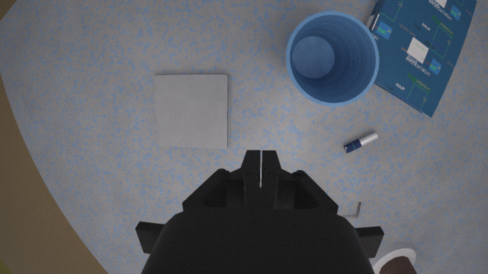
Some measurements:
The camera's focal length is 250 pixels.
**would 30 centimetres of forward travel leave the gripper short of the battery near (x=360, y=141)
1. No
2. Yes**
1

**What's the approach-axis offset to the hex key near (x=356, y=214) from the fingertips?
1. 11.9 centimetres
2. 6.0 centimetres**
1

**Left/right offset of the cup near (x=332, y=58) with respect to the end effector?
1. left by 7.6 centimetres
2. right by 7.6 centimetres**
2

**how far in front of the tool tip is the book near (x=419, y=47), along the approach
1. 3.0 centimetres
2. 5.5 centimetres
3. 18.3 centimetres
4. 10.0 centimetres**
4

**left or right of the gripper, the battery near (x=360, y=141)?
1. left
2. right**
2

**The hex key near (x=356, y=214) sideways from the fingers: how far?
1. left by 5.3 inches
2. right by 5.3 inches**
2

